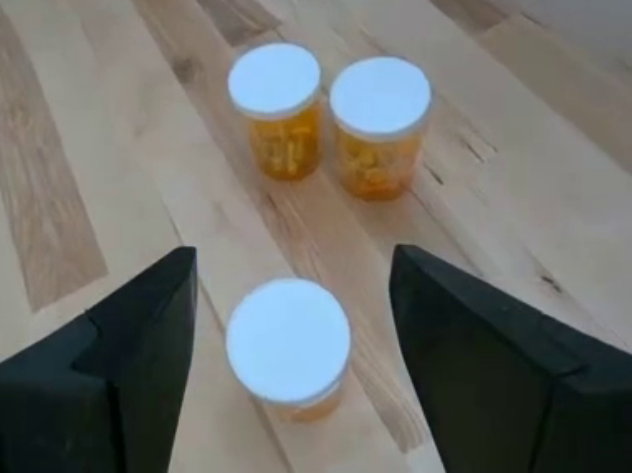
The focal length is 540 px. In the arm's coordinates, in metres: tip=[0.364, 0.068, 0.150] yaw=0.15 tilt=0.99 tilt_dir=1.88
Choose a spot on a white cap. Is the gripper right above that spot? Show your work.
White cap: pixel (288, 326)
Going straight down, the gripper lands at: (342, 392)
Offset right in the picture ≈ -0.017 m
Offset up in the picture ≈ 0.022 m
Picture right, in the arm's axes = (cos(yaw), sin(yaw)) = (cos(0.15), sin(0.15)) = (0.989, 0.149)
Picture up, in the arm's axes = (-sin(yaw), cos(yaw)) = (-0.149, 0.989)
Move = offset right × picture right + offset up × picture up = -0.017 × (0.989, 0.149) + 0.022 × (-0.149, 0.989) = (-0.020, 0.019) m
Target = tip + move = (0.364, 0.068) + (-0.020, 0.019) = (0.344, 0.087) m
Distance to move = √((-0.020)² + 0.019²) = 0.028 m
Lined up (within 0.02 m)? 0.028 ≥ 0.02, so no
